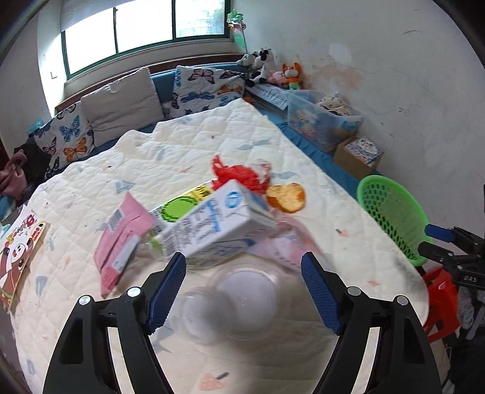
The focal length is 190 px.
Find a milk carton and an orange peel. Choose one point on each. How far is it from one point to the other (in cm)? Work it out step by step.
Milk carton: at (217, 224), depth ~ 15.2 cm
Orange peel: at (288, 197), depth ~ 28.1 cm
Offset in the image plane ~ 9.6 cm
Depth offset = 28.1 - 15.2 = 12.9 cm
Total distance = sqrt(offset in the image plane**2 + depth offset**2) = sqrt(9.6**2 + 12.9**2) = 16.1 cm
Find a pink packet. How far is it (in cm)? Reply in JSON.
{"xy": [121, 239], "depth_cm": 17.9}
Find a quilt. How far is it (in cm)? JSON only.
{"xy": [212, 142], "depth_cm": 40.6}
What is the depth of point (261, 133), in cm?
43.4
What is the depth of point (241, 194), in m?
0.147
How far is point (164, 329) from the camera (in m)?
0.167
